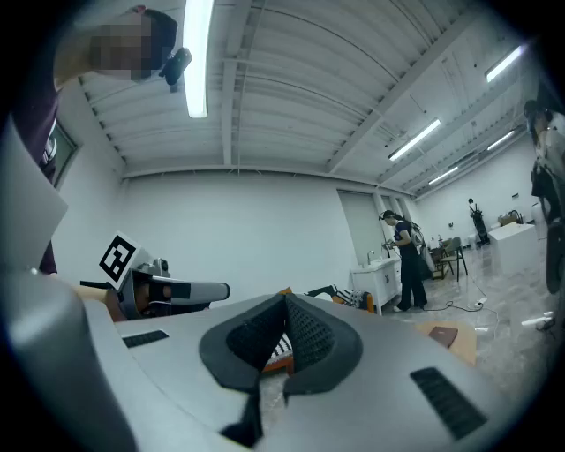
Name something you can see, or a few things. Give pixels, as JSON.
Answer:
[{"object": "brown book", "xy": [442, 335]}]

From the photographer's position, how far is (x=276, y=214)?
2137mm

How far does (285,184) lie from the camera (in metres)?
2.398

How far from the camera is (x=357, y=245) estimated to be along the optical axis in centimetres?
270.6

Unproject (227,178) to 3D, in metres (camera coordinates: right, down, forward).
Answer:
(-0.973, -0.813, 2.064)

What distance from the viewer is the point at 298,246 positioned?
2079 millimetres

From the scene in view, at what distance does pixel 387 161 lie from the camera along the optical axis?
256.2 cm

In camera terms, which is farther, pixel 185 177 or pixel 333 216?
pixel 333 216

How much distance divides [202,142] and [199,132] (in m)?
0.172

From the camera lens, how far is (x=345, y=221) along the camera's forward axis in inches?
101.80

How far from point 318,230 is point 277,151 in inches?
60.78

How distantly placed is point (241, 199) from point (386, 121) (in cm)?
277.6

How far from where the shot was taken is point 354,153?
229.9cm

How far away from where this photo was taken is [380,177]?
10.525 feet

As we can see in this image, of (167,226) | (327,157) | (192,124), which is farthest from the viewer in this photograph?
(327,157)

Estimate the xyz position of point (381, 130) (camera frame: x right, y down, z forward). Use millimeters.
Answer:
(1710, -1715, 1728)

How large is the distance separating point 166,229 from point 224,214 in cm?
89.1

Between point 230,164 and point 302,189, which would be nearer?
point 230,164
